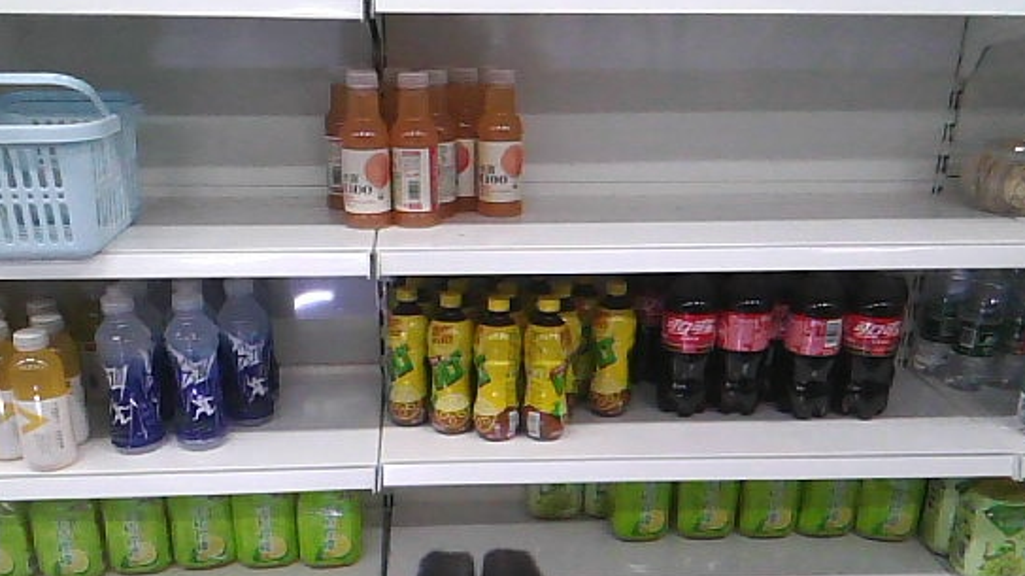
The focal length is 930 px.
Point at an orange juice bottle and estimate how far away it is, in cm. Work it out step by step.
Pixel: (499, 155)
Endpoints: (500, 70), (500, 216)
Apparent span = 216 - 70 = 146 px
True span: about 19.5 cm
Distance = focal length * true span / apparent span = 930 * 19.5 / 146 = 124.2 cm
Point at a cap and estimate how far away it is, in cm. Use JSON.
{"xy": [33, 338], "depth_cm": 119.0}
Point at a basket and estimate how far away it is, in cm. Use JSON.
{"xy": [36, 165], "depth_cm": 104.4}
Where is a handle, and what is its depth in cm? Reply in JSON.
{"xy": [53, 80], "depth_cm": 102.0}
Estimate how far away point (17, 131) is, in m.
1.01
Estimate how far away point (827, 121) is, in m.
1.47
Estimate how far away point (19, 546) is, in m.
1.43
